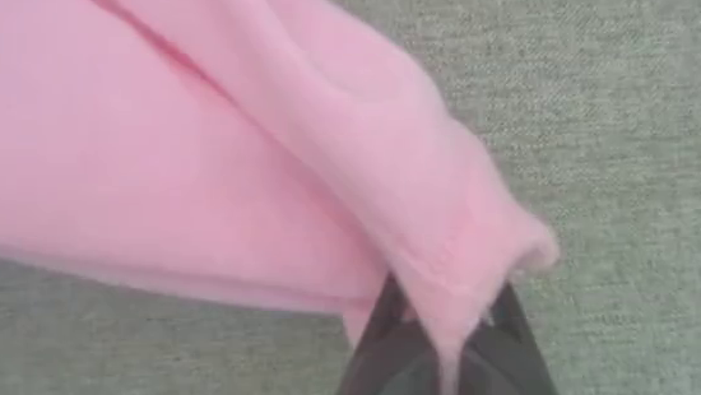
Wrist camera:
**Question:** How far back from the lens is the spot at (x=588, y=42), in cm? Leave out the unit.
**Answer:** 11.1

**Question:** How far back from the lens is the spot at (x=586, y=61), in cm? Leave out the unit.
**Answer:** 11.1

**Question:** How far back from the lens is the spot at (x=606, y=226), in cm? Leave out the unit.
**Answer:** 11.0

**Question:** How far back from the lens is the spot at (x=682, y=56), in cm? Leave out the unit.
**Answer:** 10.8

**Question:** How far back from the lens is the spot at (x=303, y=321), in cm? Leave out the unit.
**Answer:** 12.2

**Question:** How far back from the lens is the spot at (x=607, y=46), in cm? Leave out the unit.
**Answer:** 11.0

